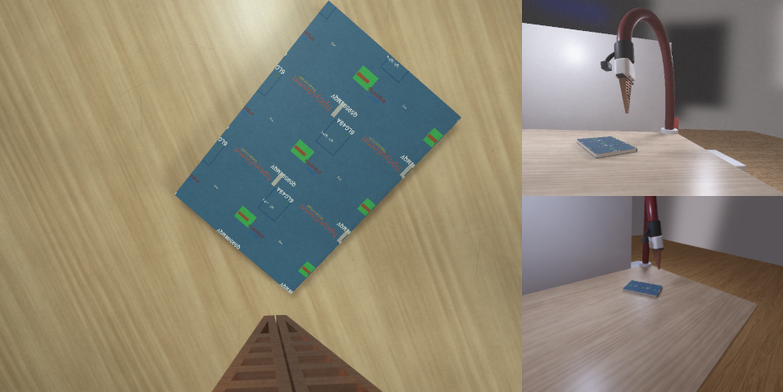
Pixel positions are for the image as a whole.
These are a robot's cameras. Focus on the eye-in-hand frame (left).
If you stretched a string from the spot at pixel column 337, row 110 straight to the book seen at column 315, row 149, how long would it be (m)? Answer in a sentence.
Answer: The distance of the spot at pixel column 337, row 110 from the book seen at column 315, row 149 is about 0.032 m.
the depth at the spot at pixel column 55, row 20 (m)? Answer in a sentence.
Answer: The z-distance from the camera to the spot at pixel column 55, row 20 is 0.246 m.
the depth at the book seen at column 315, row 149 (m)? Answer in a sentence.
Answer: The depth of the book seen at column 315, row 149 is 0.228 m.
Compute the depth of the spot at pixel column 58, row 365 in camera coordinates. Use m. Answer in a sentence.
Answer: Seen from the camera, the spot at pixel column 58, row 365 lies at a depth of 0.297 m.
Please verify whether the lens is less than 0.58 m from the spot at pixel column 8, row 256. True or false?
Answer: True.
In terms of depth, which comes first from the camera: the spot at pixel column 451, row 377 or the spot at pixel column 337, row 110? Answer in a sentence.
Answer: Of the spot at pixel column 337, row 110 and the spot at pixel column 451, row 377, the one nearer the lens is the spot at pixel column 337, row 110.
